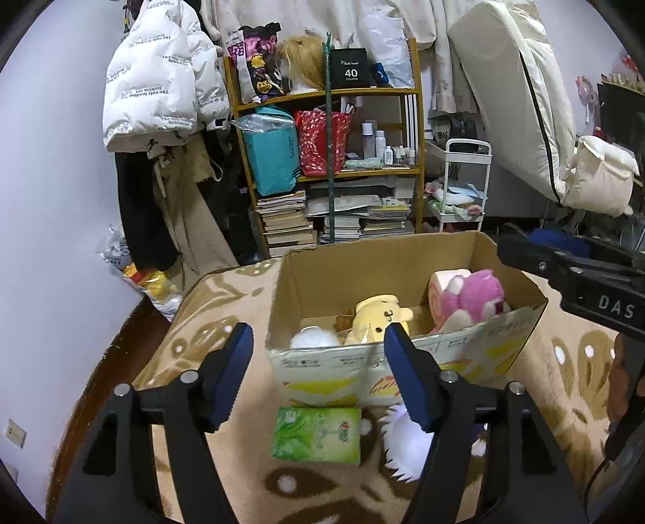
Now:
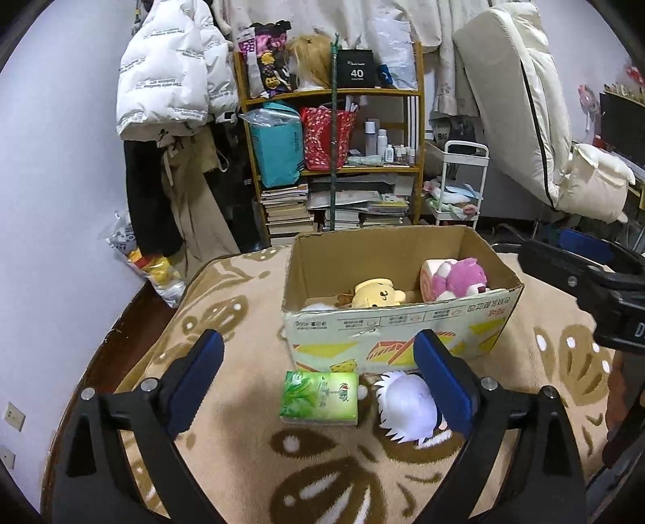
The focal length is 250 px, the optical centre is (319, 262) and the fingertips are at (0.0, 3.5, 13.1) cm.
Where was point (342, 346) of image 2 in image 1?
[340, 382]
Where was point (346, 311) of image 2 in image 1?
[343, 348]
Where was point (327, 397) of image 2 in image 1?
[325, 438]
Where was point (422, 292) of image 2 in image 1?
[431, 308]
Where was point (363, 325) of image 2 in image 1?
[364, 361]
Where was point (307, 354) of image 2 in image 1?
[300, 390]
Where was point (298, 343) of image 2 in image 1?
[288, 380]
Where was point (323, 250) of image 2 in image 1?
[318, 266]
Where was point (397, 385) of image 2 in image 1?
[404, 421]
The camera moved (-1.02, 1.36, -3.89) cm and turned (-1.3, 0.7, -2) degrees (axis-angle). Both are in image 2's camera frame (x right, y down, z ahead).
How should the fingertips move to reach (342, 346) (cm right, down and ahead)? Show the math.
In image 1: (340, 382)
Lens distortion: too large to triangulate
Depth ≈ 22.0 cm
Right of the camera ≈ 2.2 cm
Down from the camera ≈ 7.7 cm
From the fingertips = (right, down, depth) − fingertips = (2.2, 7.7, 22.0) − (0.0, 3.5, 13.1) = (2.2, 4.2, 8.9) cm
Between the fingers? no
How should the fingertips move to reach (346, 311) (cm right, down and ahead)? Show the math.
In image 1: (343, 348)
Lens distortion: too large to triangulate
Depth ≈ 19.4 cm
Right of the camera = (x − centre x) × depth / focal length = (346 − 319) × 19.4 / 250 = 2.1 cm
Down from the camera = (y − centre y) × depth / focal length = (311 − 262) × 19.4 / 250 = 3.8 cm
From the fingertips = (right, down, depth) − fingertips = (2.1, 3.8, 19.4) − (0.0, 3.5, 13.1) = (2.1, 0.3, 6.3) cm
Between the fingers? no
